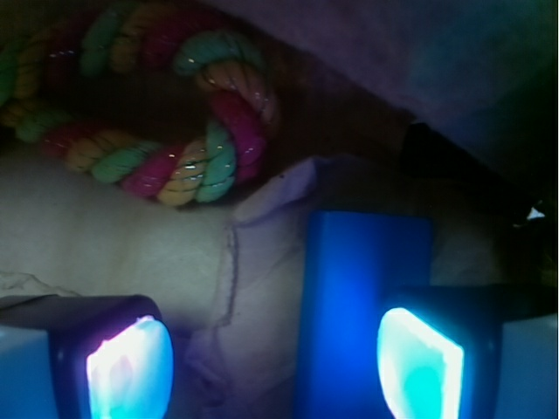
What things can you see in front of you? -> I can see a loop of multicoloured rope, a blue block-like object, pale wrinkled fabric, a dark object at the right and my two glowing gripper fingers.
What's the camera's distance to point 352,345? [cm] -> around 7.6 centimeters
I need to know if point 429,264 is closer than 4 centimeters to the camera. -> no
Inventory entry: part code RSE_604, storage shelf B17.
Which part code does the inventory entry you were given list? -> The inventory entry lists part code RSE_604.
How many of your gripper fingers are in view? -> Two
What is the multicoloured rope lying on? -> A pale, wrinkled cloth
